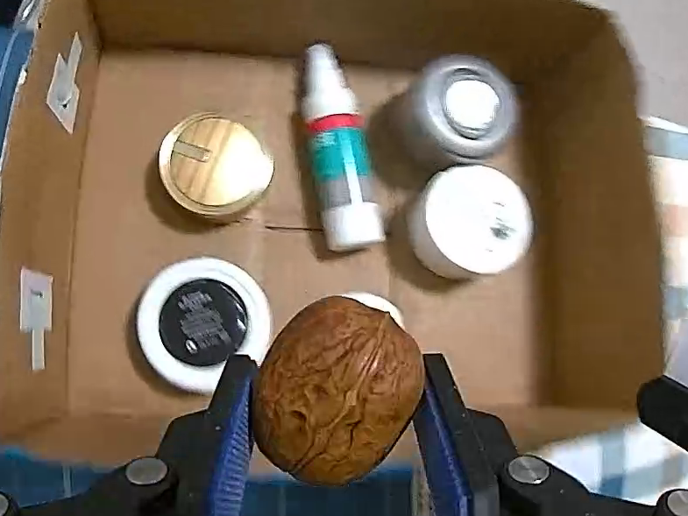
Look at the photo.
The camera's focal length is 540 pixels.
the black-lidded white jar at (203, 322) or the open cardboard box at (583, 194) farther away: open cardboard box
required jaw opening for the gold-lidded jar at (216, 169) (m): 0.067
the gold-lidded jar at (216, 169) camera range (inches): 11.9
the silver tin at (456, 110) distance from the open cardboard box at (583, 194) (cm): 11.0
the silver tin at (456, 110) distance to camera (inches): 12.3
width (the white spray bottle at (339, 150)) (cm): 3.6
